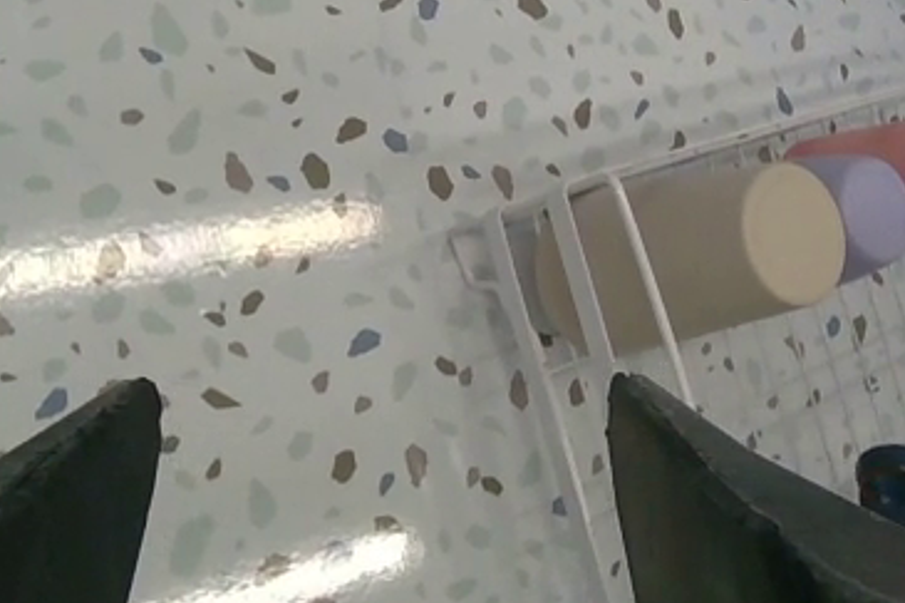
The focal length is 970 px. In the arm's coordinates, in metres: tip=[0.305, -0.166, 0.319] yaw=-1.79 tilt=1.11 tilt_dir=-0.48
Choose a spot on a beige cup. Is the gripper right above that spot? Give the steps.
Beige cup: pixel (740, 241)
Spot straight below the gripper: (79, 420)
Error right in the picture ≈ 0.218 m
Error up in the picture ≈ 0.068 m
Picture right, in the arm's axes = (cos(yaw), sin(yaw)) = (cos(-1.79), sin(-1.79)) = (-0.217, -0.976)
Picture up, in the arm's axes = (-sin(yaw), cos(yaw)) = (0.976, -0.217)
Move = error right · picture right + error up · picture up = 0.218 · (-0.217, -0.976) + 0.068 · (0.976, -0.217) = (0.019, -0.228) m
Target = tip + move = (0.305, -0.166) + (0.019, -0.228) = (0.324, -0.394) m
Distance to move = √(0.019² + (-0.228)²) = 0.229 m
Lined up (within 0.02 m)? 0.229 ≥ 0.02, so no
